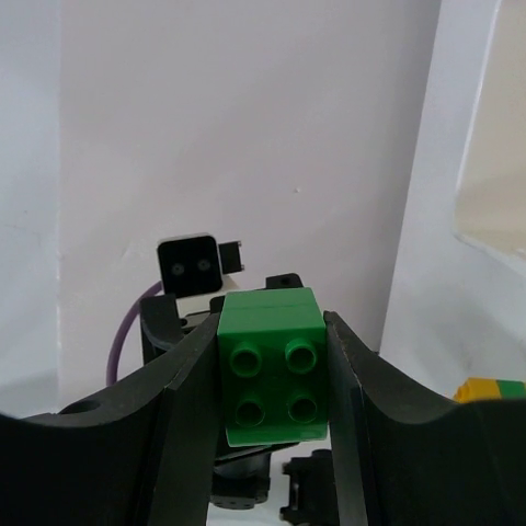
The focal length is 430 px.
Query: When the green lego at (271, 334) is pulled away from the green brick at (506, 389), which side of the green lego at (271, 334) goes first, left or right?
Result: Left.
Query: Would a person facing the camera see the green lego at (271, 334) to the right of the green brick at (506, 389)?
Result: Yes.
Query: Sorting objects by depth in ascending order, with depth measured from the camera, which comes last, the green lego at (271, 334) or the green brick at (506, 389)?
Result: The green brick.
